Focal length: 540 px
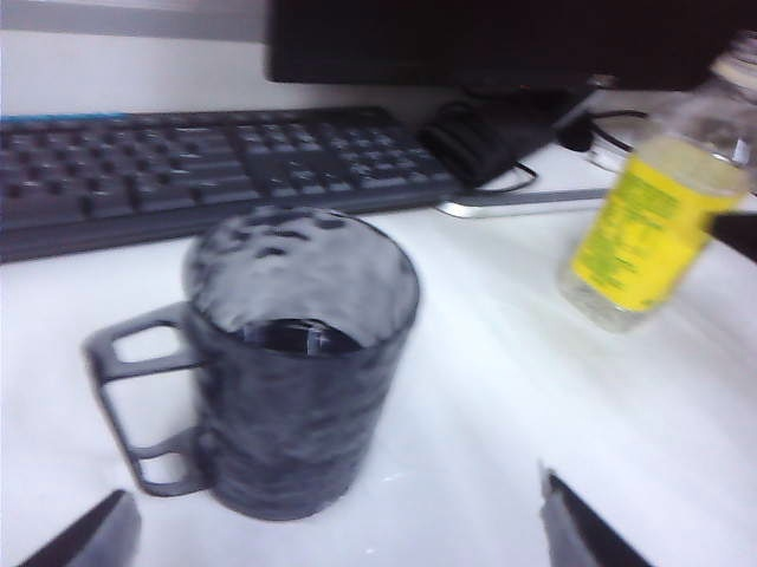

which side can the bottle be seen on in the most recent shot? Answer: right
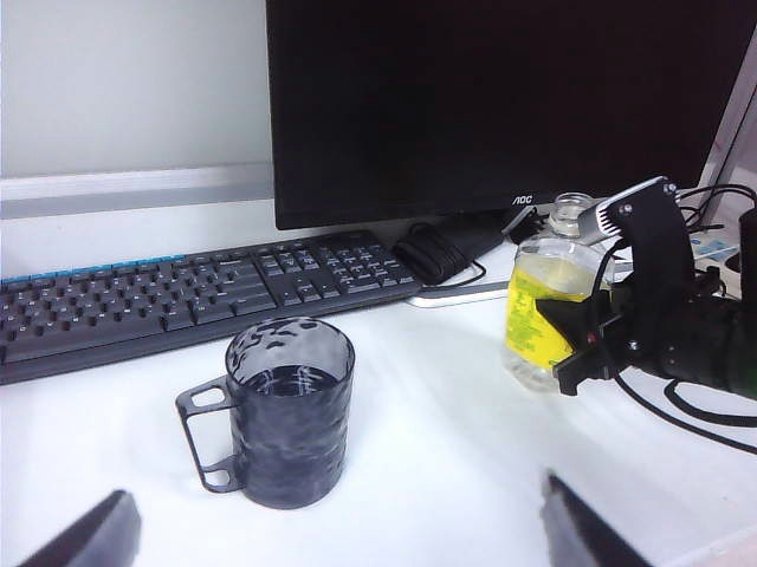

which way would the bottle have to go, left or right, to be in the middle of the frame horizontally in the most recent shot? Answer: left
